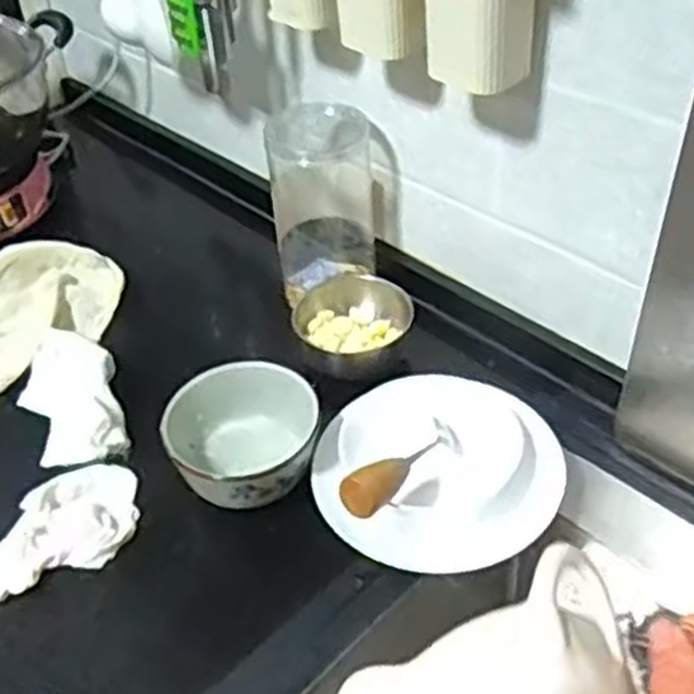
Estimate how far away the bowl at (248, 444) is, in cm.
70.9
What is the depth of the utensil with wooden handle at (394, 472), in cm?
67.1
